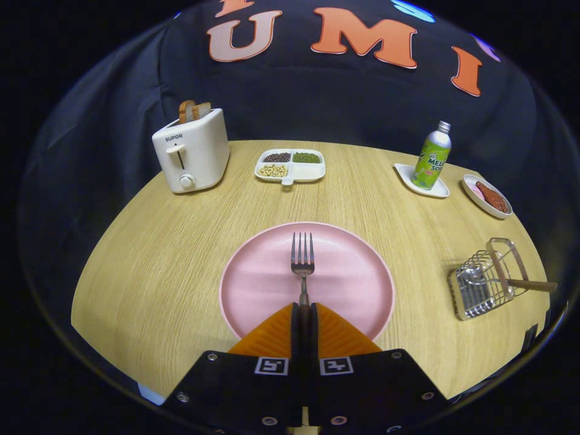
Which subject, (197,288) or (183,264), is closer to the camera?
(197,288)

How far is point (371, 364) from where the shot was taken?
54mm

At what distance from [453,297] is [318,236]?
23.7cm

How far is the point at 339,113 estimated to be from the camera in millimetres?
580

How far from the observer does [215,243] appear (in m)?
0.292

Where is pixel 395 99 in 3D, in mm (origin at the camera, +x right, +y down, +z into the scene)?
(342, -467, 481)

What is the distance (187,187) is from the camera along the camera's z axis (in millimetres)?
374

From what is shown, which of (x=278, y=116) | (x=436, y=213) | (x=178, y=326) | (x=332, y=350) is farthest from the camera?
(x=278, y=116)

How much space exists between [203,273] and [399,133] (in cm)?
74.9

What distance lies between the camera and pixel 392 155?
54.3 cm

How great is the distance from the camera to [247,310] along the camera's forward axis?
201mm

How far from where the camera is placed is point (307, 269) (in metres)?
0.202

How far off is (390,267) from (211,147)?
15.53 inches

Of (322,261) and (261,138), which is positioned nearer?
(322,261)

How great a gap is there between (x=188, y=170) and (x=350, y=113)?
553 mm

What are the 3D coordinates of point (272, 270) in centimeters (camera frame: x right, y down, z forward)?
(-2.3, 7.8, 24.6)

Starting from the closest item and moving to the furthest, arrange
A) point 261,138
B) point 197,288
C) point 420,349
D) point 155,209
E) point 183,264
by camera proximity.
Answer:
point 420,349 < point 197,288 < point 183,264 < point 155,209 < point 261,138

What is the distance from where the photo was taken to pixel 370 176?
43.7 centimetres

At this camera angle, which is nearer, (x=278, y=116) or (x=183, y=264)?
(x=183, y=264)

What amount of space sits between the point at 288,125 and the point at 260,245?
0.584 m

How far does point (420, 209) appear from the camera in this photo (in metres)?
0.342

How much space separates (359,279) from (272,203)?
216 mm

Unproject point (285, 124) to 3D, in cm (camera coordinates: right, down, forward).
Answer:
(-2.3, -39.4, 65.4)
